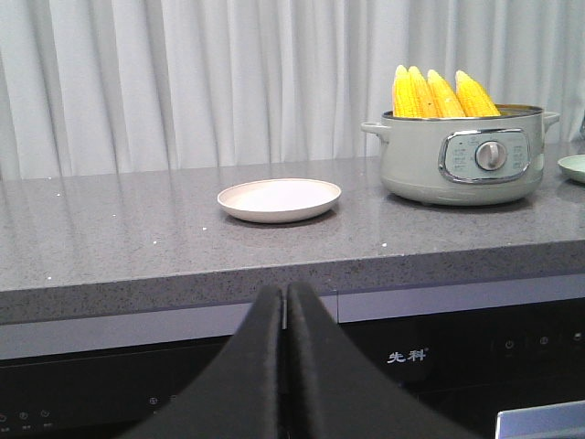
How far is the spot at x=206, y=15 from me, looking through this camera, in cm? 106.0
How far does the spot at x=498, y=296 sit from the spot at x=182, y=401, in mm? 581
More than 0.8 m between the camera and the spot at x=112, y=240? No
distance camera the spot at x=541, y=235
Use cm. 56.1
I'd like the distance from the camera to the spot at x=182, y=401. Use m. 0.068
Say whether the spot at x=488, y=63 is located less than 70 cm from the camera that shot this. No
